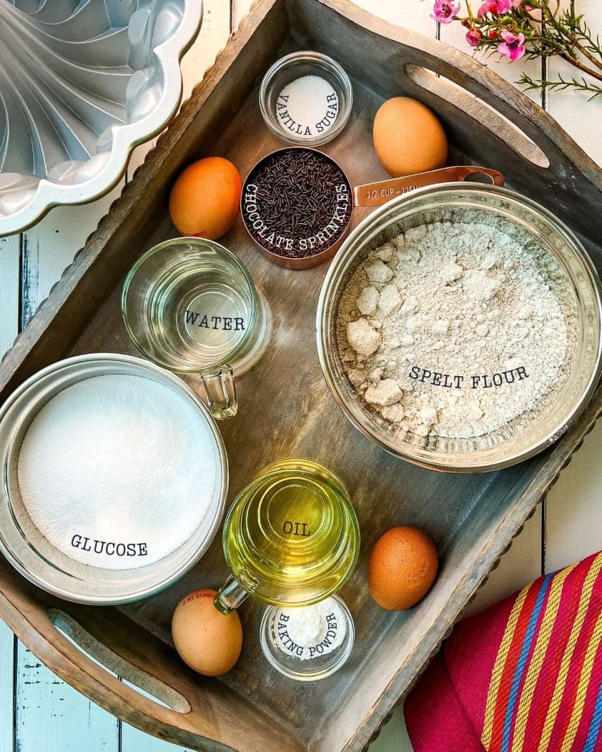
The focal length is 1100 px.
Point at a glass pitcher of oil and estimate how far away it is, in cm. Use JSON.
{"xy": [289, 537], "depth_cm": 68.2}
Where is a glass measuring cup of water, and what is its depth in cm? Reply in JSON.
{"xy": [196, 314], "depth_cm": 68.7}
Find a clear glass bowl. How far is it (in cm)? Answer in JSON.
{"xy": [295, 72], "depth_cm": 69.8}
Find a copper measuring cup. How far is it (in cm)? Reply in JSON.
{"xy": [353, 198], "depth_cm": 67.2}
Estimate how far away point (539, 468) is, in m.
0.639
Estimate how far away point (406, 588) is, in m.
0.648
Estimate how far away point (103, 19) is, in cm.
66.3
